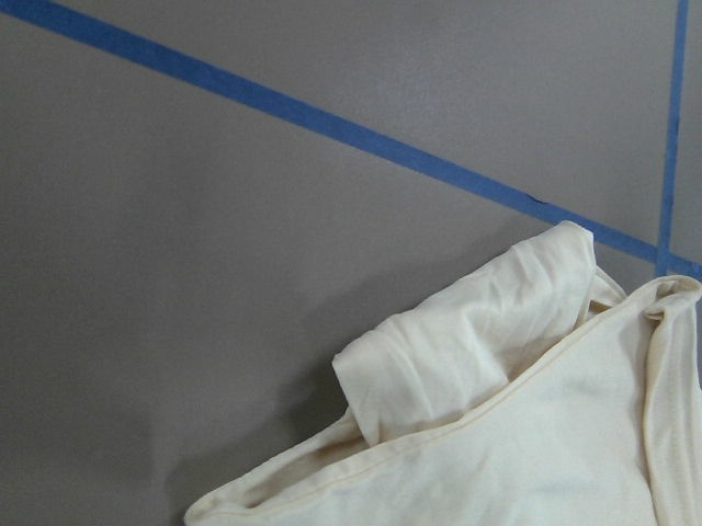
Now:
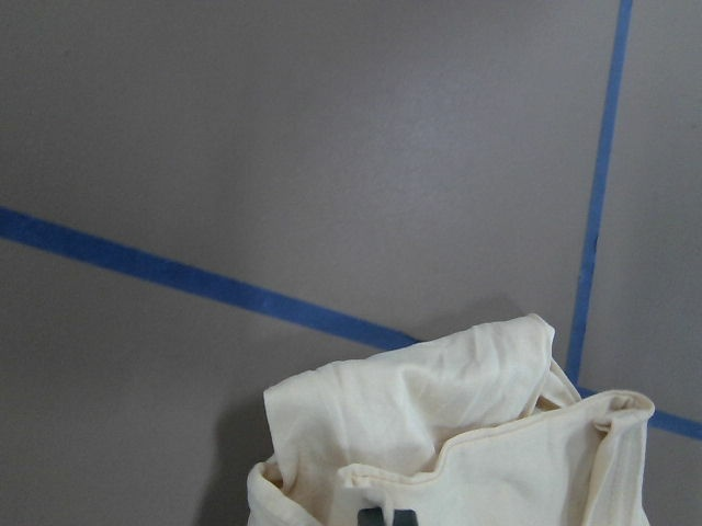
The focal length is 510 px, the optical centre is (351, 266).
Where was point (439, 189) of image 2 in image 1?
[549, 65]
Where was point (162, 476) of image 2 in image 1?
[346, 310]
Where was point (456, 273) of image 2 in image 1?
[568, 144]
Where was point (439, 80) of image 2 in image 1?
out of view
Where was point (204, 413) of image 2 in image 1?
[374, 257]
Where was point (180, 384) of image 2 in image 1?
[353, 229]
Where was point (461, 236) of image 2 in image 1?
[570, 110]
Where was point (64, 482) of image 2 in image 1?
[267, 312]
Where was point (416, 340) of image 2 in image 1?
[539, 202]
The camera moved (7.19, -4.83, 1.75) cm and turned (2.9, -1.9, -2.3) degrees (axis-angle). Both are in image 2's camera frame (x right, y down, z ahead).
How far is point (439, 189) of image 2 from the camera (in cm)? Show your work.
Same point in image 1: (549, 65)
Lens distortion: small
Without the rotation = (549, 65) rotated by (-2.9, 1.9, 2.3) degrees = (572, 100)
Disparity in x = 572 - 439 = 133 px
Pixels from centre = 572 - 351 = 221 px
Depth = (focal length × move right - pixels from centre × move ahead) / disparity = (510 × 7.19 - 221 × 1.75) / 133 = (3666.9 - 386.75) / 133 = 3280.15 / 133 = 24.7 cm
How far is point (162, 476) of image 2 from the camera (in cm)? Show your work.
Same point in image 1: (346, 310)
Lens distortion: small
Without the rotation = (346, 310) rotated by (-2.9, 1.9, 2.3) degrees = (361, 336)
Disparity in x = 361 - 162 = 199 px
Pixels from centre = 361 - 351 = 10 px
Depth = (focal length × move right - pixels from centre × move ahead) / disparity = (510 × 7.19 - 10 × 1.75) / 199 = (3666.9 - 17.5) / 199 = 3649.4 / 199 = 18.3 cm
